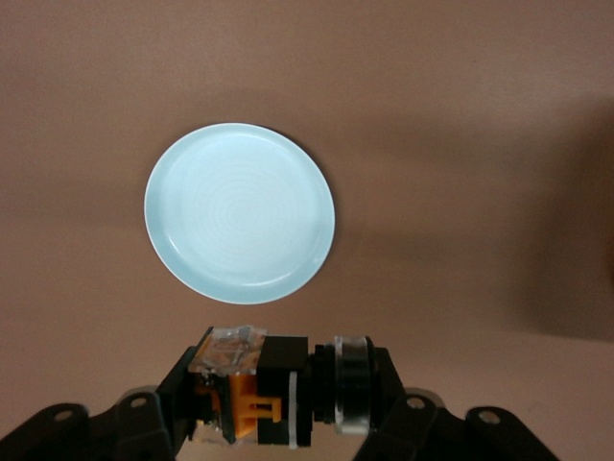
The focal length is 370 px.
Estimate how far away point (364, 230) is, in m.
0.39
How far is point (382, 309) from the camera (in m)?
0.42
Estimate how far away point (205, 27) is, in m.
0.32
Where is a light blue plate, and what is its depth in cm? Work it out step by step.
Position in the image: (240, 210)
Endpoints: (145, 213), (334, 213)
Span in the image = 334 − 145 = 189 px
Physical span ≈ 18.5 cm
Distance from the camera = focal length × physical span ÷ span in the image = 370 × 18.5 ÷ 189 = 36.2 cm
